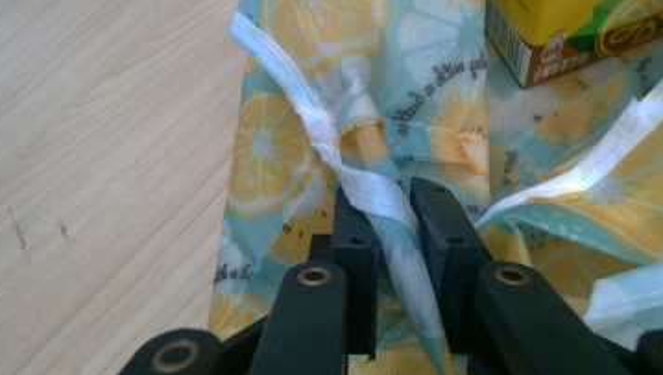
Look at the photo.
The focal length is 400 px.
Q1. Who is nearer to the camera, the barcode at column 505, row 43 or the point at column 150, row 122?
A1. barcode at column 505, row 43

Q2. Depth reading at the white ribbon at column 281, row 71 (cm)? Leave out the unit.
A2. 11.6

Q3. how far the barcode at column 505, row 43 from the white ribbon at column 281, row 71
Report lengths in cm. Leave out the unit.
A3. 8.8

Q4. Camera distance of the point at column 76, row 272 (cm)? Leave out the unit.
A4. 18.4

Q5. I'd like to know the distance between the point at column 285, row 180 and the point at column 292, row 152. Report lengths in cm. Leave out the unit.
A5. 1.0

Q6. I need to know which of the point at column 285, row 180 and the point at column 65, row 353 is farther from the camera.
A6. point at column 65, row 353

